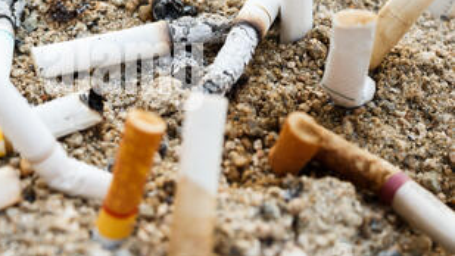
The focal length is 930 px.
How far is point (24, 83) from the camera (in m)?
0.223
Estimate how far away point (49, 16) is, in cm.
23.9
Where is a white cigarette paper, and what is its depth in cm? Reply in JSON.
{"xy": [196, 194], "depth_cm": 17.6}
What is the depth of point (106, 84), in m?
0.223
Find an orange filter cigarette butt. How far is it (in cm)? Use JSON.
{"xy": [130, 175], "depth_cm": 17.9}
